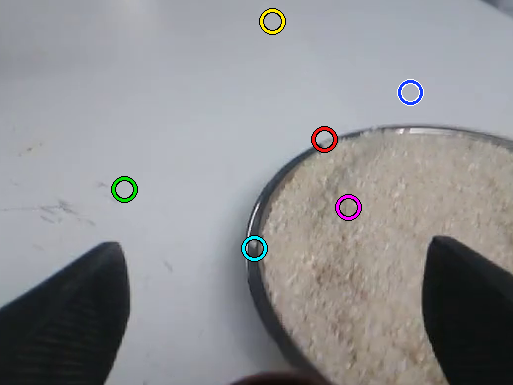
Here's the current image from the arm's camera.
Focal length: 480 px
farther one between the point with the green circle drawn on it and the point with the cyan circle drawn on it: point with the green circle drawn on it
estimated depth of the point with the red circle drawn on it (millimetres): 412
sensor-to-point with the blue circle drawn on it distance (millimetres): 468
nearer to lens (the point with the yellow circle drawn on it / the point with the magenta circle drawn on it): point with the magenta circle drawn on it
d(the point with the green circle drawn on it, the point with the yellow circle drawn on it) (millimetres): 352
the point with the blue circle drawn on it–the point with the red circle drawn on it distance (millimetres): 119
